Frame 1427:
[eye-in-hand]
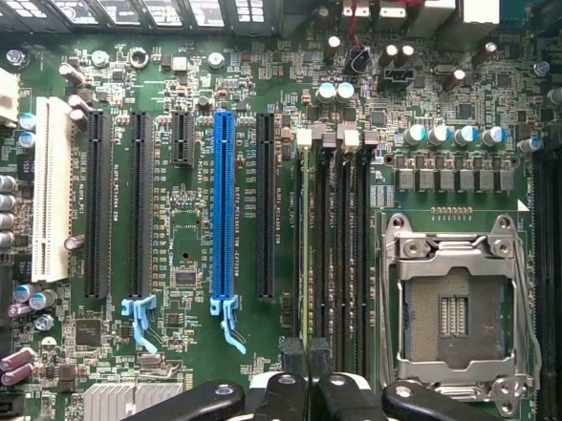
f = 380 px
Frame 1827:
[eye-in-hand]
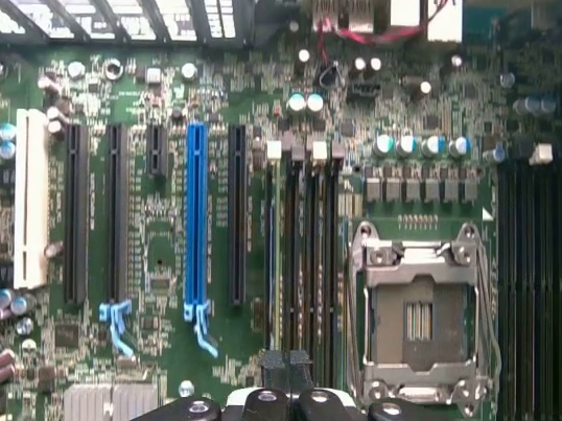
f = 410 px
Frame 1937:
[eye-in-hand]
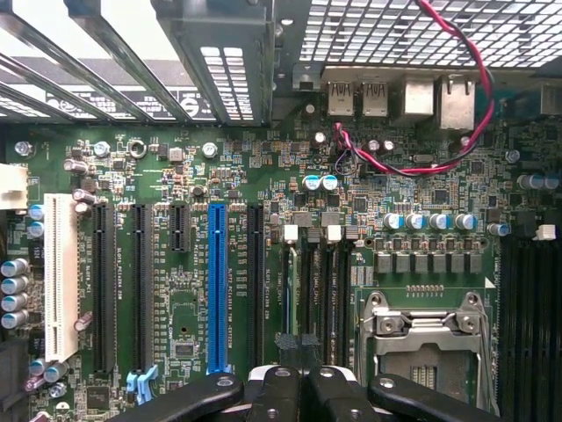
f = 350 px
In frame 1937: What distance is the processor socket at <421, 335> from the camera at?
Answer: around 191 mm
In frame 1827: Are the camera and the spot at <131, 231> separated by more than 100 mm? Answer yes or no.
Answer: yes
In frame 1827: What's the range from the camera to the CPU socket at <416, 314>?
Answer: around 221 mm
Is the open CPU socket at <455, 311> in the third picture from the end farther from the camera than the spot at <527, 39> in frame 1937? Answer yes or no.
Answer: yes
